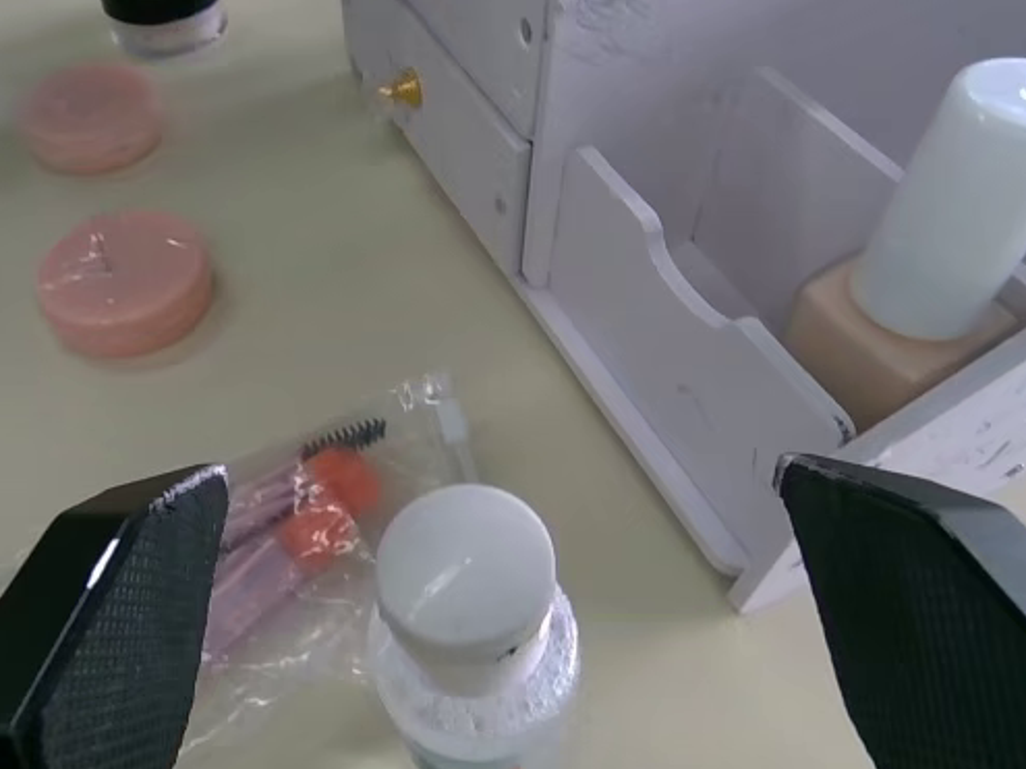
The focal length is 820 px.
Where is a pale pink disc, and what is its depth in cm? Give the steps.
Position in the image: (125, 285)
Edge pixels: (38, 282), (210, 282)
Span in the image = 210 - 38 = 172 px
Actual span ≈ 5.4 cm
Distance from the camera = focal length × actual span / span in the image = 820 × 5.4 / 172 = 25.7 cm
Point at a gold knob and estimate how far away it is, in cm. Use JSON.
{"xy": [407, 90], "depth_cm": 27.4}
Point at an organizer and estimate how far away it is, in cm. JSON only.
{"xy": [682, 177], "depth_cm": 24.0}
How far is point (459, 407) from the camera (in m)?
0.246
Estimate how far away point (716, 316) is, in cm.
18.3
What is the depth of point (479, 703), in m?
0.120
